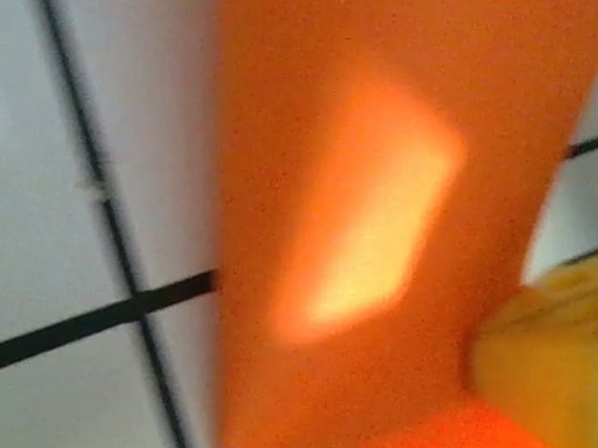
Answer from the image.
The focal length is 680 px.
* **the spot at pixel column 103, row 251 depth:** 11.5 cm
* **nearer item, the spot at pixel column 449, row 342 vs the spot at pixel column 538, row 24:** the spot at pixel column 538, row 24
* **deeper of the spot at pixel column 385, row 40 and the spot at pixel column 495, row 376:** the spot at pixel column 495, row 376
* **the spot at pixel column 181, row 107 z distance from camera:** 12.7 cm
